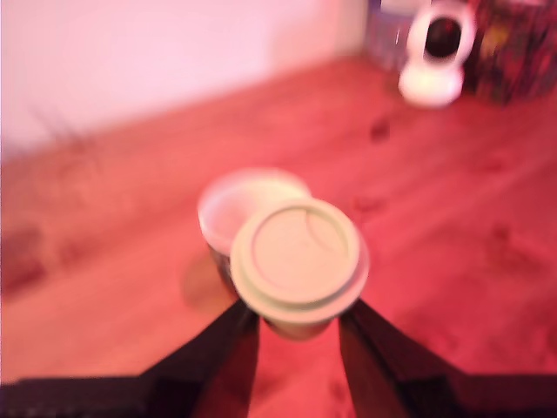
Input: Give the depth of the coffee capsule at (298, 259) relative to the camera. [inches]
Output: Around 3.7 in.
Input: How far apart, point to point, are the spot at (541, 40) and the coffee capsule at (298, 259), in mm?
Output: Around 644 mm.
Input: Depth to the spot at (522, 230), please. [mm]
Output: Around 419 mm.
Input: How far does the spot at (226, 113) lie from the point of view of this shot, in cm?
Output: Around 61.9 cm.
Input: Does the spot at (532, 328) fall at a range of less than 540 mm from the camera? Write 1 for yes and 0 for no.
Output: 1
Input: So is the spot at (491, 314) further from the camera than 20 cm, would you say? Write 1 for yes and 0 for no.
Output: 1
